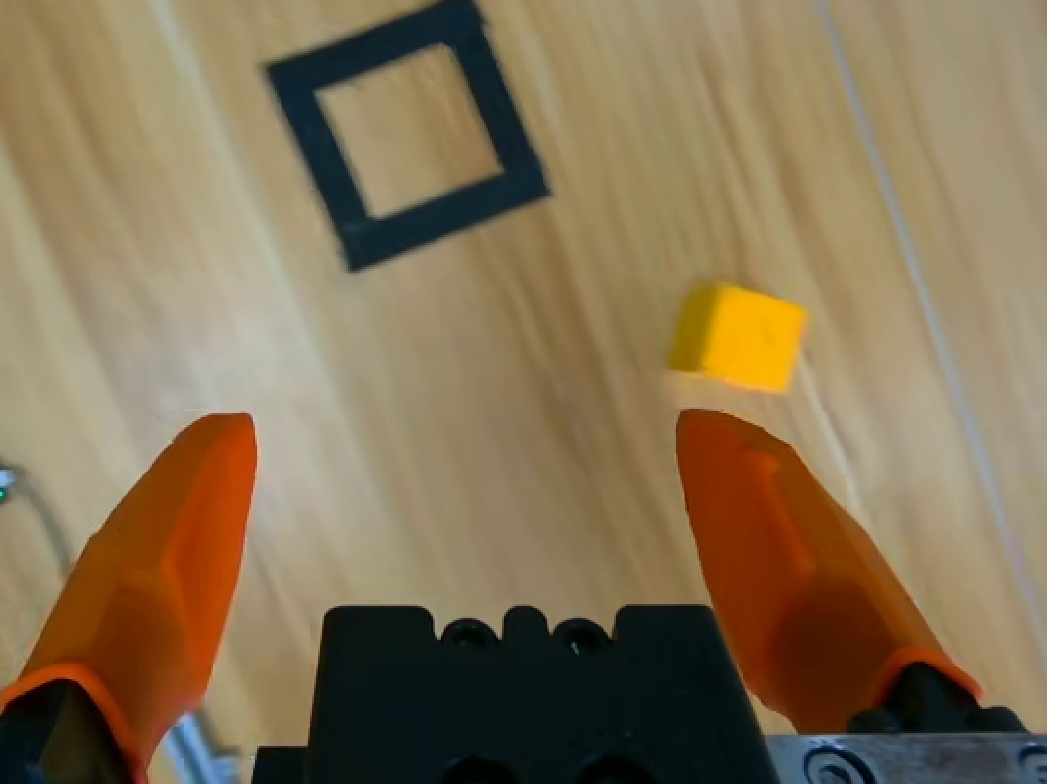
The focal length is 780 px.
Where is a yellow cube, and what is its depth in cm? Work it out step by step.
Location: (737, 338)
Edge pixels: (680, 321), (797, 351)
Span in the image = sqrt((797 - 680)**2 + (351 - 321)**2) = 121 px
Real span ~ 5.2 cm
Depth = focal length * real span / span in the image = 780 * 5.2 / 121 = 33.5 cm
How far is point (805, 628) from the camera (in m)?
0.106
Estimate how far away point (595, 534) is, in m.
0.372
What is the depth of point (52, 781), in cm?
7.5
